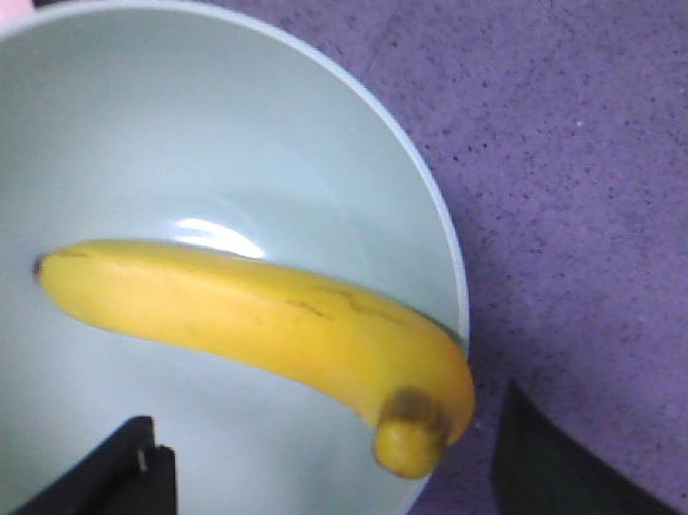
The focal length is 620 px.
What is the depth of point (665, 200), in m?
0.336
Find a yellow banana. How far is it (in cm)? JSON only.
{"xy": [318, 330], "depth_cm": 21.6}
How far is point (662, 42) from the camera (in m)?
0.346
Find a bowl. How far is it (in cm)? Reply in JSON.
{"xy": [161, 120], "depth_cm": 24.7}
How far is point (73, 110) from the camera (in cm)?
22.8
